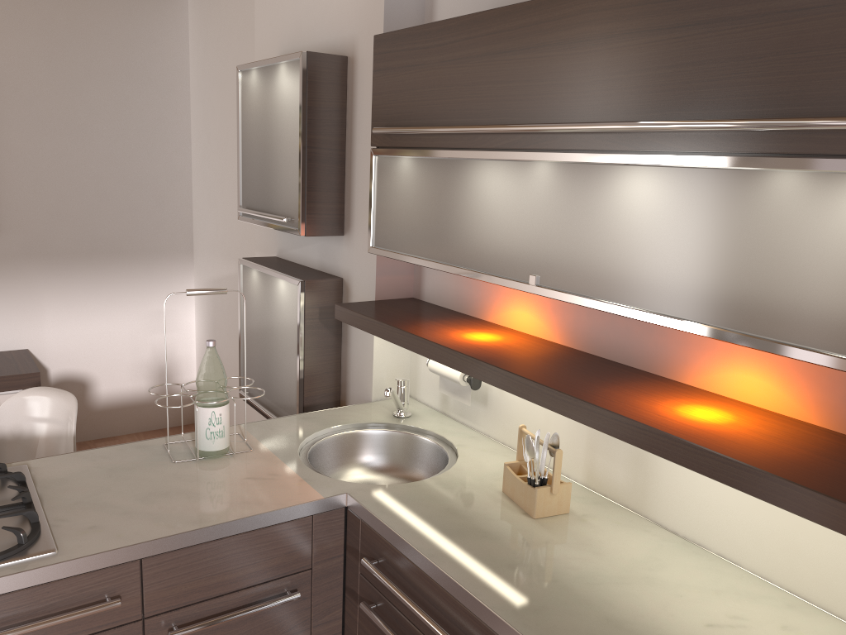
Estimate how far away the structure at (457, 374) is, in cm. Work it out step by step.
Opposite edges: (427, 364), (480, 387)
Physical size: about 17.8 cm
Size in the image = sqrt((480 - 427)^2 + (387 - 364)^2) = 58 px
Focal length: about 730 px
Depth = focal length * physical size / size in the image = 730 * 17.8 / 58 = 224.0 cm
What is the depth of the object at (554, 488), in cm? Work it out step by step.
Opposite edges: (524, 425), (524, 511)
Physical size: about 21.1 cm
Size in the image = 511 - 425 = 86 px
Depth = focal length * physical size / size in the image = 730 * 21.1 / 86 = 179.1 cm
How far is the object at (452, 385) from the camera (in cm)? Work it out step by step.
Opposite edges: (428, 359), (470, 405)
Physical size: about 19.3 cm
Size in the image = sqrt((470 - 428)^2 + (405 - 359)^2) = 62 px
Depth = focal length * physical size / size in the image = 730 * 19.3 / 62 = 227.2 cm
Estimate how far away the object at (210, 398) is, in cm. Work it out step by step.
Opposite edges: (212, 339), (211, 457)
Physical size: about 31.7 cm
Size in the image = sqrt((212 - 211)^2 + (457 - 339)^2) = 118 px
Depth = focal length * physical size / size in the image = 730 * 31.7 / 118 = 196.1 cm
